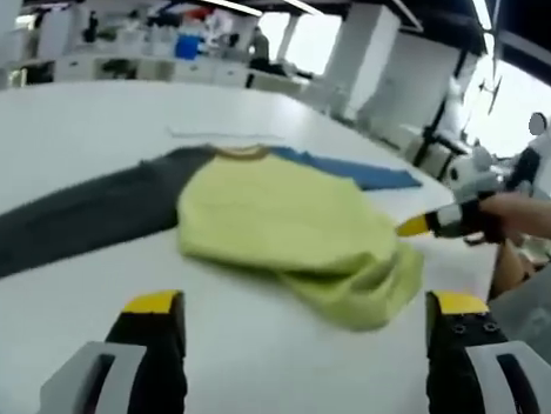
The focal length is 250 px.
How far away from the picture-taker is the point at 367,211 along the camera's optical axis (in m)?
0.394

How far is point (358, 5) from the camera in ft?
10.628

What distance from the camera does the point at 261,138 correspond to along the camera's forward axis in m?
0.583

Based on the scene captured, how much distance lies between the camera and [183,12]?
4.445 m

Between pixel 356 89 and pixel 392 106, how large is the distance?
913mm

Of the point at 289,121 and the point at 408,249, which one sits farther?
the point at 289,121

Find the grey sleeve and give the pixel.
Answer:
[59,228]

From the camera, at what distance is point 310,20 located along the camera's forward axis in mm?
4538

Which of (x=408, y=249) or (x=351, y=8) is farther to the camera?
(x=351, y=8)

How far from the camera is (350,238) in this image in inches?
12.38

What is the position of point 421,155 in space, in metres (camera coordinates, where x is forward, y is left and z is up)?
(0.974, -0.657, 0.226)

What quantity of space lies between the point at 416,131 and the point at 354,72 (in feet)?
7.240

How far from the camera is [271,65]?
2596 millimetres

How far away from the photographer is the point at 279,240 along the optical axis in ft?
0.921

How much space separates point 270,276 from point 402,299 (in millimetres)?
152

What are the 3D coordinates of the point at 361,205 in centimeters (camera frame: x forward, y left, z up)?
(40.7, -14.5, 0.2)

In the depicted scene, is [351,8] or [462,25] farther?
[351,8]

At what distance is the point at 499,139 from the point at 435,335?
4.331 metres
